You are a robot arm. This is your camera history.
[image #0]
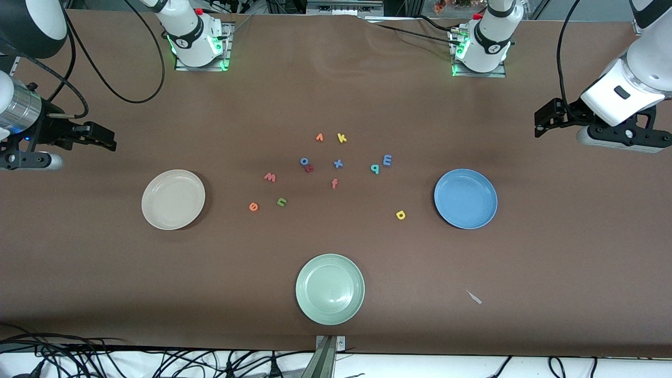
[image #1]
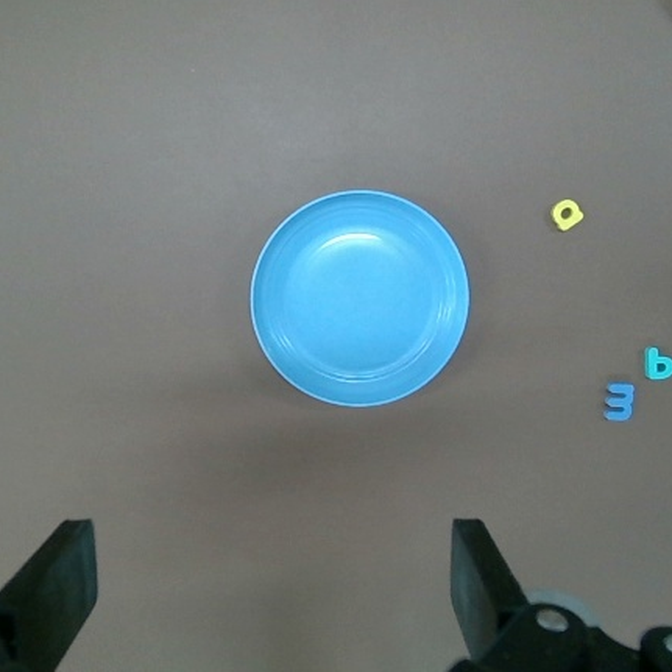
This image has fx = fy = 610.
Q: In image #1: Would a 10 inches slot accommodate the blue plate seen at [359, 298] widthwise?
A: yep
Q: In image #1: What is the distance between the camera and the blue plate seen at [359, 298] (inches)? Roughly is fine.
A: About 22 inches.
